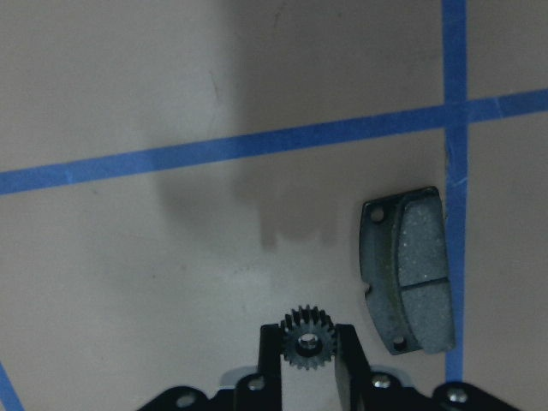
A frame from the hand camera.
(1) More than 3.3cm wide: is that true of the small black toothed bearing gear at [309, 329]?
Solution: No
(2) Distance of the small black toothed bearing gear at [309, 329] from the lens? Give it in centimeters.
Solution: From the viewpoint of this photo, the small black toothed bearing gear at [309, 329] is 14.7cm away.
